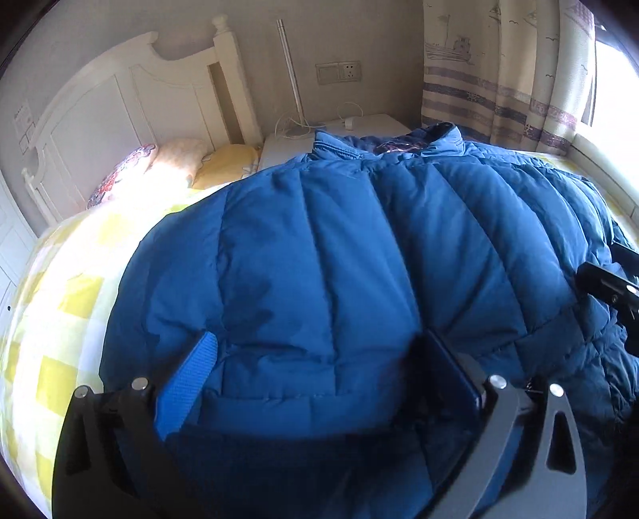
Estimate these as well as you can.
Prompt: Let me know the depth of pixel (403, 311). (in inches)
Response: 4.0 inches

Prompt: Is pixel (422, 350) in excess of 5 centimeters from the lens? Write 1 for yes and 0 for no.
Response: 1

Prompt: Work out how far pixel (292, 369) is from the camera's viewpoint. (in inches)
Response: 3.6 inches

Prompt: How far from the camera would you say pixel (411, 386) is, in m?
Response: 0.088 meters

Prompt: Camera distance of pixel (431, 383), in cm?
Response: 8.7 centimeters

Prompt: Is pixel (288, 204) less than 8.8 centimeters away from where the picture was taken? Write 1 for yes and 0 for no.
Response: 0

